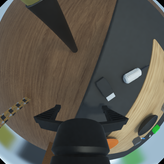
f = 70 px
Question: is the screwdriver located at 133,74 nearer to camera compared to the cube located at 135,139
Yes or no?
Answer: Yes

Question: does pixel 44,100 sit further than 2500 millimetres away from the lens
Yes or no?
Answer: No

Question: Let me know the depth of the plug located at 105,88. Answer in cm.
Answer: 12.2 centimetres

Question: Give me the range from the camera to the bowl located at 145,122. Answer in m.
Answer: 0.134 metres

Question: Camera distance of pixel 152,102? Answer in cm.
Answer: 14.2 centimetres

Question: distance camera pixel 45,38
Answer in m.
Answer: 0.883 metres

